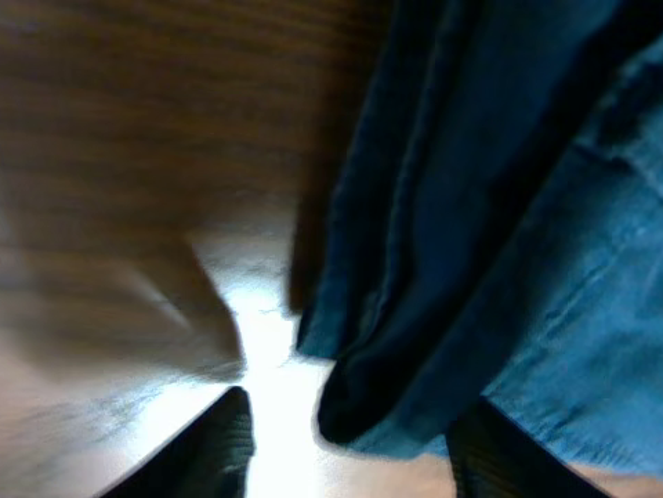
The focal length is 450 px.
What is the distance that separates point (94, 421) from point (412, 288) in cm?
7.3

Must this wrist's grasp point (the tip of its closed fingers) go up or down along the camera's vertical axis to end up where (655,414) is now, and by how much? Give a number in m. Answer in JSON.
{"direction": "down", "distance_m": 0.021}

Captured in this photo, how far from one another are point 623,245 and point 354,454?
89mm

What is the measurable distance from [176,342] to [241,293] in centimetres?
1.7

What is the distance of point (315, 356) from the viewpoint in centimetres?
10.2

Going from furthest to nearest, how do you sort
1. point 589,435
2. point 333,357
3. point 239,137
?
point 589,435 > point 333,357 > point 239,137

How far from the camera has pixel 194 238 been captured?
0.086 metres

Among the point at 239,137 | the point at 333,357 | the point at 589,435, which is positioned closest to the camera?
the point at 239,137

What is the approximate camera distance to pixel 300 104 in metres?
0.081

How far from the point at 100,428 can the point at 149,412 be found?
0.010m

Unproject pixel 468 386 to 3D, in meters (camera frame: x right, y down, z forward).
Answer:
(0.028, 0.028, 0.090)

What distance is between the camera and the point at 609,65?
0.087 metres

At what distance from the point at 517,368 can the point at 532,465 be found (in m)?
0.061

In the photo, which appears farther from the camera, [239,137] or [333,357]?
[333,357]

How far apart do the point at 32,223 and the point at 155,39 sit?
0.037 meters

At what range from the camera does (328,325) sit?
0.097 meters

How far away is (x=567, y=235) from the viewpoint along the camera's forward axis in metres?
0.096

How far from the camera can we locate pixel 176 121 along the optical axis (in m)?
0.077

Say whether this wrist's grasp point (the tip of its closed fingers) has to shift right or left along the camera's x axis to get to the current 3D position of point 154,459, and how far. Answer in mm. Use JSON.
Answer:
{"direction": "left", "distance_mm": 28}

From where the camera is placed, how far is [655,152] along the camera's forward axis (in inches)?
3.76

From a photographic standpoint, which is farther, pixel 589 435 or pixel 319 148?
pixel 589 435

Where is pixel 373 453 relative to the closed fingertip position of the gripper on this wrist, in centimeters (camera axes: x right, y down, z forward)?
(0.6, 1.1, 0.2)

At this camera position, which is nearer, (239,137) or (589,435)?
(239,137)

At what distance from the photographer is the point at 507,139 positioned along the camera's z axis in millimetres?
88

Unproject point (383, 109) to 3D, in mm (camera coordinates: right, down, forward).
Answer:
(10, -26, 83)

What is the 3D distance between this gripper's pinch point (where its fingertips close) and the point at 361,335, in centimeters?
1.6

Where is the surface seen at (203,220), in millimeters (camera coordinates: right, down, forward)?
(-24, -5, 85)
